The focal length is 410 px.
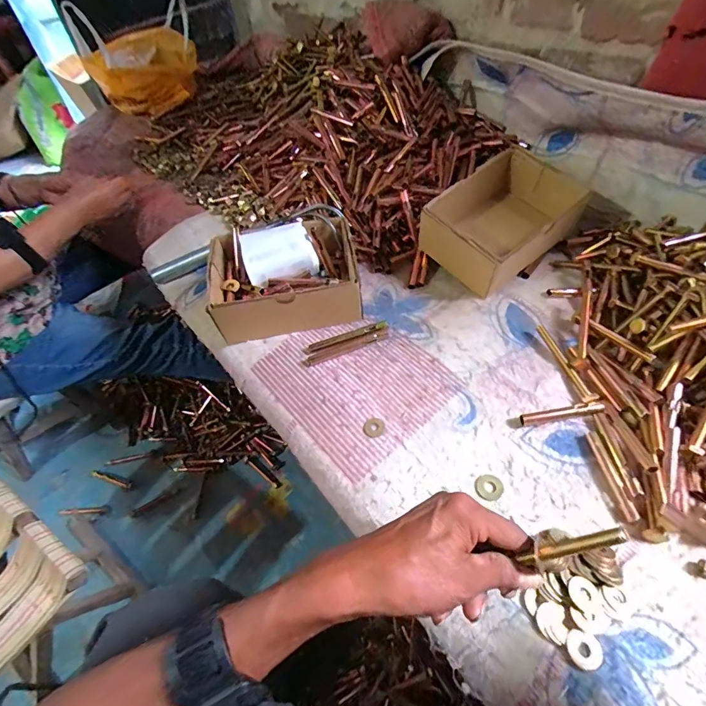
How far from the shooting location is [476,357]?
0.48m

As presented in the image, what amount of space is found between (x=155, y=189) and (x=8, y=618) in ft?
2.34

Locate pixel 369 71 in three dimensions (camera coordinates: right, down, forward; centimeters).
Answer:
(2.9, -49.0, 70.8)

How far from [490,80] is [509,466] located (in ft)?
2.16

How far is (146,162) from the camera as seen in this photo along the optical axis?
2.766 ft

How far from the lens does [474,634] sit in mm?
321

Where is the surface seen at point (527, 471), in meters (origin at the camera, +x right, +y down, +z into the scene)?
(0.169, 0.115, 0.398)

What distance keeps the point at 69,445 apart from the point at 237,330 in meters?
0.81

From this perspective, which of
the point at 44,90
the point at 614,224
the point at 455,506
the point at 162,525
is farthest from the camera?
the point at 44,90

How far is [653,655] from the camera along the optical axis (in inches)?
11.94

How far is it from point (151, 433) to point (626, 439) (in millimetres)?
992

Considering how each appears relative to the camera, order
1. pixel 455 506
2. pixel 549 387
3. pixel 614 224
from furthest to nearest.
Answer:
pixel 614 224 > pixel 549 387 > pixel 455 506

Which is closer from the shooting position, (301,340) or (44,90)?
(301,340)

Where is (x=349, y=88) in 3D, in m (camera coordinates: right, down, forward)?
(-0.005, -0.466, 0.717)

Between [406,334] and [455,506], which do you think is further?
[406,334]

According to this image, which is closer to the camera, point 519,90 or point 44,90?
point 519,90

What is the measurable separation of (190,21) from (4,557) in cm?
130.4

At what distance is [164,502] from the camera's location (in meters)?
0.93

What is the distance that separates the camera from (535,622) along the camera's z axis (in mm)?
320

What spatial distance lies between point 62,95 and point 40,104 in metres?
0.26

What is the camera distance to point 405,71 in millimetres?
732

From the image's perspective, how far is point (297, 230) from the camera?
52.6cm

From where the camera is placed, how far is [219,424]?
1.00 metres
